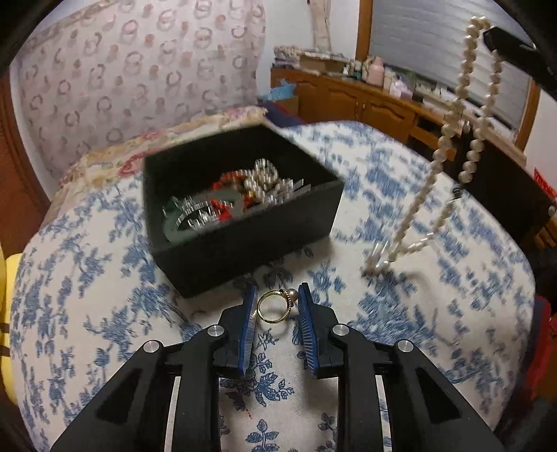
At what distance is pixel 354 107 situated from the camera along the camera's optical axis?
1.22 metres

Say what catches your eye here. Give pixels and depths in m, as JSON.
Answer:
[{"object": "black box", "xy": [244, 240], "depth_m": 0.125}, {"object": "pearl", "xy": [277, 306], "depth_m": 0.138}, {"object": "flowered cloth", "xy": [104, 313], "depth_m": 0.121}]

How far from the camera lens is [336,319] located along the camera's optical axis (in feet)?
0.29

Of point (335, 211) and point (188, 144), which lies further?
point (188, 144)

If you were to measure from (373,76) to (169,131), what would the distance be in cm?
146.4

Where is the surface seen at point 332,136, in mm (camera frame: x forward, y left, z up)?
(322, -92, 167)

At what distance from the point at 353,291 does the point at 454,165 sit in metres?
0.82

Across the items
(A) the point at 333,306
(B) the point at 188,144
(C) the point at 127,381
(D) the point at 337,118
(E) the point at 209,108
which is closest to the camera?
(C) the point at 127,381

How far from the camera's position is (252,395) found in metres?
0.10

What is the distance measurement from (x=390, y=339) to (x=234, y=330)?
10.8 centimetres

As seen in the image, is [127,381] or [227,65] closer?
[127,381]

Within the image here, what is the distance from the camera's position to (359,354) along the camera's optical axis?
2.50 inches

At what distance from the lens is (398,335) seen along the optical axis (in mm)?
122

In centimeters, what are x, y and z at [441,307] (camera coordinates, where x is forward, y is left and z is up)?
(13.3, -13.7, -5.9)

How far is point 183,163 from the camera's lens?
188 millimetres

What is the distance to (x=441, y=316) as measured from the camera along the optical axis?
5.04 inches

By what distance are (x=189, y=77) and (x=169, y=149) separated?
1.90m

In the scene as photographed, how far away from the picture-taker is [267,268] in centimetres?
15.8
